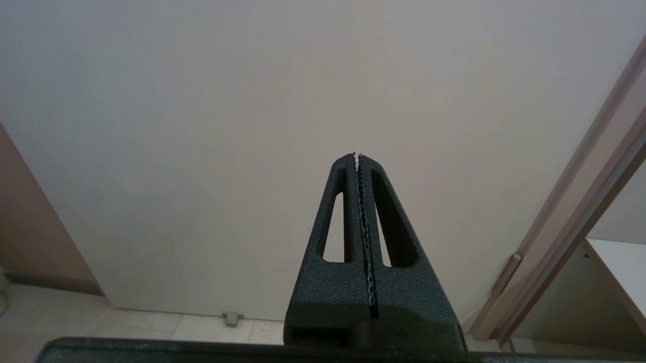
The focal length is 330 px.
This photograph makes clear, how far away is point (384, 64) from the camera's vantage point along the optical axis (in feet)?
1.412

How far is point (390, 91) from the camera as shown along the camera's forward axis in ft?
1.483

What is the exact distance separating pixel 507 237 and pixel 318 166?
38.1 centimetres

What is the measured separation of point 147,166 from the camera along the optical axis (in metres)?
0.563

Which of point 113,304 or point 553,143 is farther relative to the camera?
point 113,304

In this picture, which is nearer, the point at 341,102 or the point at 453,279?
the point at 341,102

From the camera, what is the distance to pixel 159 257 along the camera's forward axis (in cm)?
71.6

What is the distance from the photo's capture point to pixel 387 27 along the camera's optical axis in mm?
406

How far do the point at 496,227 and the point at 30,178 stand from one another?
93.4 centimetres

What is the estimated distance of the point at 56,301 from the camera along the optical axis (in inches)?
35.08

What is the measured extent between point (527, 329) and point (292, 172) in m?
0.754

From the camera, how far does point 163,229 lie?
2.156 ft

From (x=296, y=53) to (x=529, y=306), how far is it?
761 mm

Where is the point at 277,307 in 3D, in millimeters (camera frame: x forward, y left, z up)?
(792, 116, -304)

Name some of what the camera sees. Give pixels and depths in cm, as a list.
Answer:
- small door stop (231, 318): 81.6 cm

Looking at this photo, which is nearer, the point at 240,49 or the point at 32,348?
the point at 240,49

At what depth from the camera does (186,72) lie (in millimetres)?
460

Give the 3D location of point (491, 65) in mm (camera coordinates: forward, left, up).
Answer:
(421, -218, 154)
